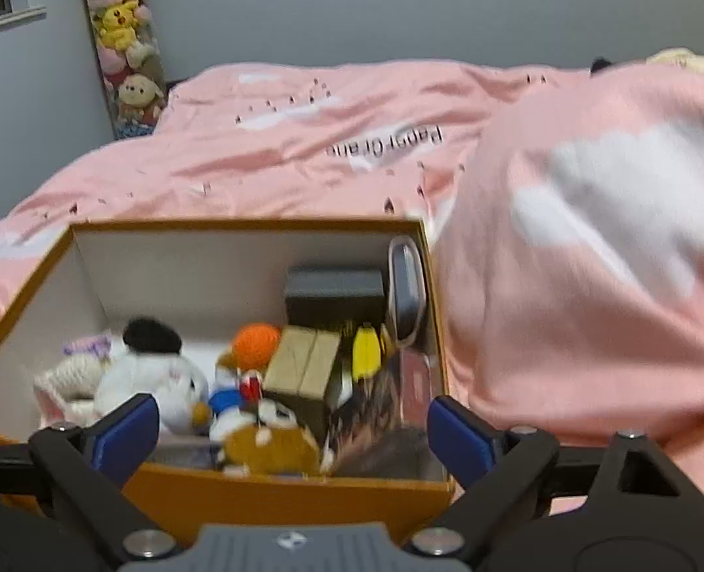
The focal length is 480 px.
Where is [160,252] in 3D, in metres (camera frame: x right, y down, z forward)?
(-0.155, -0.028, 0.378)

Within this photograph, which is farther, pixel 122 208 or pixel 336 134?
pixel 336 134

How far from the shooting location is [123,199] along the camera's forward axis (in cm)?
56.6

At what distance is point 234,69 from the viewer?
3.577ft

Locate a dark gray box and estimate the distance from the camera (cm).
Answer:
(334, 295), 35.7 cm

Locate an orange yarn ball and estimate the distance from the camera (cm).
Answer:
(256, 346), 35.4 cm

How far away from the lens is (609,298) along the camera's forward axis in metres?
0.19

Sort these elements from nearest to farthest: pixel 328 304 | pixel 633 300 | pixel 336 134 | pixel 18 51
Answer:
pixel 633 300, pixel 328 304, pixel 336 134, pixel 18 51

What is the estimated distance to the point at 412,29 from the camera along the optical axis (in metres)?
1.73

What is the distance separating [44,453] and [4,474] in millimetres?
10

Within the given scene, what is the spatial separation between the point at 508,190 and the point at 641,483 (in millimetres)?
206

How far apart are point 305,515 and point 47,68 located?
185.3cm

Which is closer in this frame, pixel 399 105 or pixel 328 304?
pixel 328 304

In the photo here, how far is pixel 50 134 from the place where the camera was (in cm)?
148.7

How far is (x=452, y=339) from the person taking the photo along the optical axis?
275 mm

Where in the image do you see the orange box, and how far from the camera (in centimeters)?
[290, 489], 19.6 centimeters

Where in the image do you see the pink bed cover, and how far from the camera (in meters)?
[336, 138], 0.713 meters

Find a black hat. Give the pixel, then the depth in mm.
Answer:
(152, 336), 288 mm

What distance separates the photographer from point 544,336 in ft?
0.70

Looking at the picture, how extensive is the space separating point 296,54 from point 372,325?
1.75 meters

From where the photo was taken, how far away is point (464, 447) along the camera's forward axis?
0.11 m

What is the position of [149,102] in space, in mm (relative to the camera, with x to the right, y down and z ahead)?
(-811, -756, 1779)

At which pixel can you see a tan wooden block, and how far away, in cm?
(313,370), 32.3 cm
